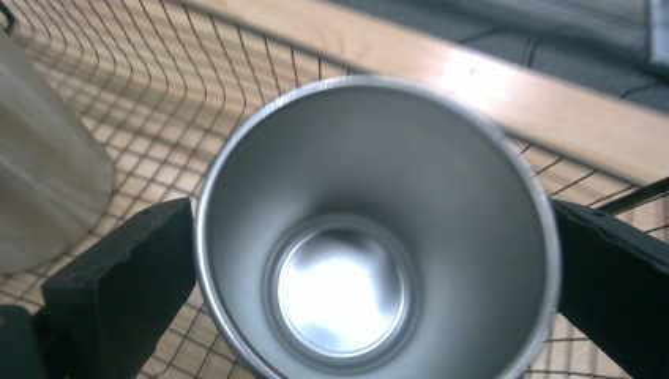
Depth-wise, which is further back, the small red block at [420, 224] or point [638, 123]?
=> Not in view.
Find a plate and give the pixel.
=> Plate not visible.
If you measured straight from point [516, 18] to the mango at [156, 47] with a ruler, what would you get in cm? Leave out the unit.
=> Can't see any mango.
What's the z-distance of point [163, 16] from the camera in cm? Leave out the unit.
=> 24.8
